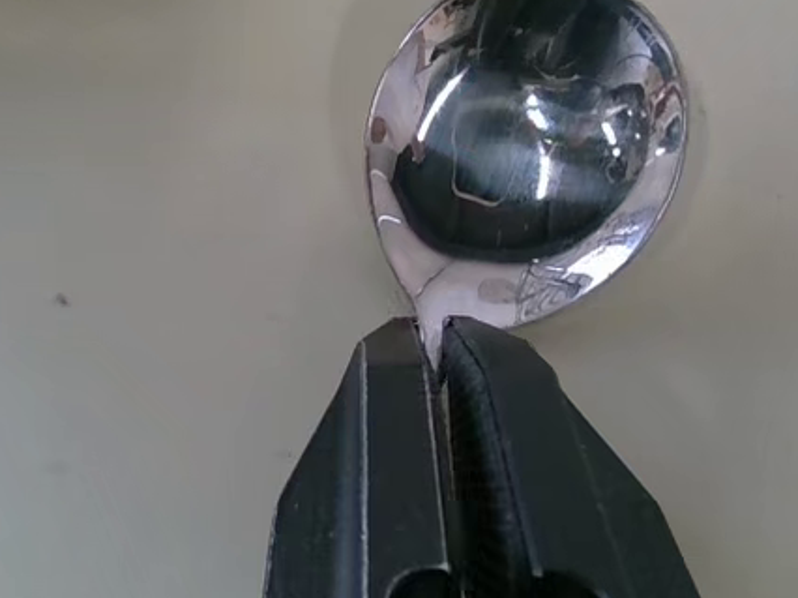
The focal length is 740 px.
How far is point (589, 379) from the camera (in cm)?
10.3
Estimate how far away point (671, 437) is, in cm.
9.9
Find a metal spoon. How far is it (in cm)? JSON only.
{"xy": [525, 145], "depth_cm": 10.2}
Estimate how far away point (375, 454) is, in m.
0.07
